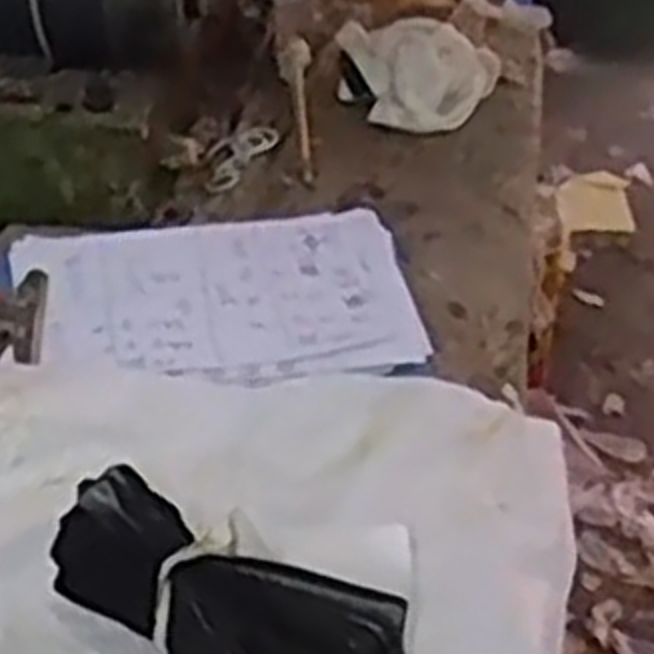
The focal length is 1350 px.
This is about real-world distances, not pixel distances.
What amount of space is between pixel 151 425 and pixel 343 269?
0.554ft

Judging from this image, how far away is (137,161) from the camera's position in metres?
0.757

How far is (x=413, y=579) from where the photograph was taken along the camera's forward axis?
54.0cm

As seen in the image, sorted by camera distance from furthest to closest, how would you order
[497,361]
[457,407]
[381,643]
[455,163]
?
[455,163] > [497,361] > [457,407] > [381,643]

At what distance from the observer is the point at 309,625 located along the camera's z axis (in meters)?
0.482

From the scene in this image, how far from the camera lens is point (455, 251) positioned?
0.758 metres

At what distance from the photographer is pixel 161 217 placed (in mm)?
786

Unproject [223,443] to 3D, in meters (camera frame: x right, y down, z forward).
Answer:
(-0.047, 0.052, 0.607)

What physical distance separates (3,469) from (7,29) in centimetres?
27.3

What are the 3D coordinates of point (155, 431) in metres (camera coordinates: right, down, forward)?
(-0.077, 0.047, 0.610)

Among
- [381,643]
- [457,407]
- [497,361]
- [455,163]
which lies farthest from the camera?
[455,163]

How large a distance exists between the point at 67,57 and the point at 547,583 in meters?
0.399

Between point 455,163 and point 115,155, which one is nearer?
point 115,155

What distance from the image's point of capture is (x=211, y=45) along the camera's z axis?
2.920 ft

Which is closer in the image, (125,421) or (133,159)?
(125,421)

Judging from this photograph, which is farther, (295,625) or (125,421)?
(125,421)

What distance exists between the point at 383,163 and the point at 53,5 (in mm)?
223

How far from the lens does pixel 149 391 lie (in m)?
0.641

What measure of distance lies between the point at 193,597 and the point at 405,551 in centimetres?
9.3

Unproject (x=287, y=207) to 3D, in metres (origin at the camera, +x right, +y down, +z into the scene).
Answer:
(-0.023, -0.070, 0.798)

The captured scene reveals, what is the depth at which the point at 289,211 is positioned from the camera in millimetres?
793

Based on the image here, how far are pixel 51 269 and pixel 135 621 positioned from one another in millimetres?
264

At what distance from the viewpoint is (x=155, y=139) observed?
76.0 cm
